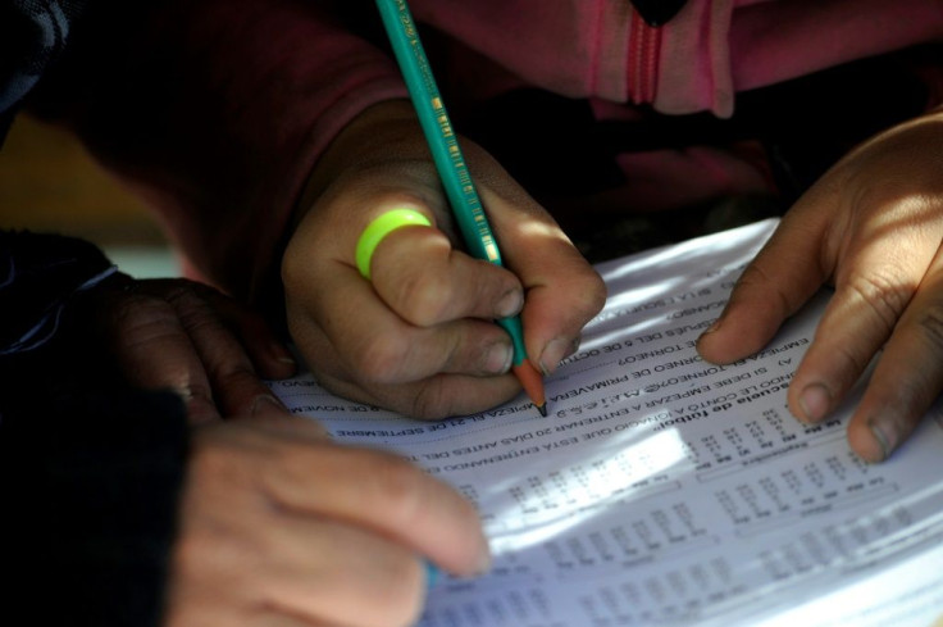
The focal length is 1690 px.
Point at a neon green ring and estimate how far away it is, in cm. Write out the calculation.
Location: (382, 231)
Opposite edges: (356, 258), (414, 209)
Size in the image = √((414 − 356)² + (258 − 209)²) = 76 px
Actual size ≈ 1.9 cm
Distance = focal length × actual size ÷ size in the image = 1690 × 1.9 ÷ 76 = 42.2 cm
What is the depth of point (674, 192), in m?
0.55
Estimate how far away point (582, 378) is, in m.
0.45
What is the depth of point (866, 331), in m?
0.43
